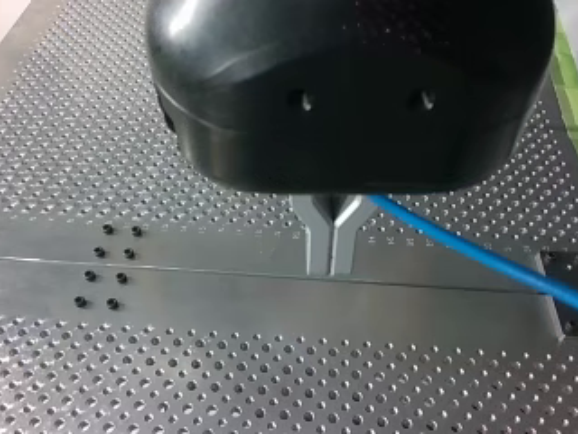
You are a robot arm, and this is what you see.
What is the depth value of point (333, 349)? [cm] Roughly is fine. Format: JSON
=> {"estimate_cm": 49}
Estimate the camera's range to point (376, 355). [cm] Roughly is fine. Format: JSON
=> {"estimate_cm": 49}
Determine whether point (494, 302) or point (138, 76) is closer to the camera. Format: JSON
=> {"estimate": "point (494, 302)"}
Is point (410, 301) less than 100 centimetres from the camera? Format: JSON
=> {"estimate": true}
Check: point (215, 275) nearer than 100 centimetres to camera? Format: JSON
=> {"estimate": true}
